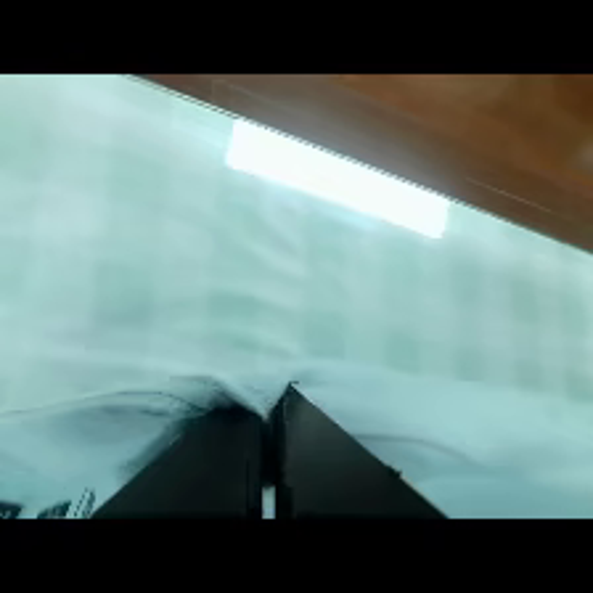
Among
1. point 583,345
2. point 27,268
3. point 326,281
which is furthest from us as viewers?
point 583,345

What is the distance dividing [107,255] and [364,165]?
24.1 centimetres

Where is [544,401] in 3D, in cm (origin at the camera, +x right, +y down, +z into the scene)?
(24.6, 8.7, 58.5)

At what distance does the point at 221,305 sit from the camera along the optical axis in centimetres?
43.2

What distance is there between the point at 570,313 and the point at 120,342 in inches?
18.22

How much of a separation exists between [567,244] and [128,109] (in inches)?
18.51

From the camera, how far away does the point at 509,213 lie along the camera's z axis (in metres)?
0.623

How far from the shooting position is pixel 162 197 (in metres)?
0.428

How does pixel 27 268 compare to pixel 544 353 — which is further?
pixel 544 353

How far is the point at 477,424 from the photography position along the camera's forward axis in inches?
20.99

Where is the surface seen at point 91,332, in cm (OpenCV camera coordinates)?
(-11.1, 1.5, 38.1)

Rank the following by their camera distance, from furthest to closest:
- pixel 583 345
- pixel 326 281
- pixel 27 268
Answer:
pixel 583 345 > pixel 326 281 > pixel 27 268

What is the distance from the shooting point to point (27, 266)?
37.1 cm

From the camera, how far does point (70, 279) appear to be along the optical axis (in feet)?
1.253

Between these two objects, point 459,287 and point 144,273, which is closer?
point 144,273

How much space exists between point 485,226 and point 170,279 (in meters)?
0.328

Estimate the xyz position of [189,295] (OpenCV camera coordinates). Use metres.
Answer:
(-0.058, -0.008, 0.421)

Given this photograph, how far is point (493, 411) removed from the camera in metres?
0.548

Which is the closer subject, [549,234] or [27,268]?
[27,268]

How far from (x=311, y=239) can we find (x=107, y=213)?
0.157 m

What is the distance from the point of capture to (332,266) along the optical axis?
0.492m

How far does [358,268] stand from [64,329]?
9.25 inches

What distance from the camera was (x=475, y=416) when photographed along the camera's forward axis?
0.534 meters
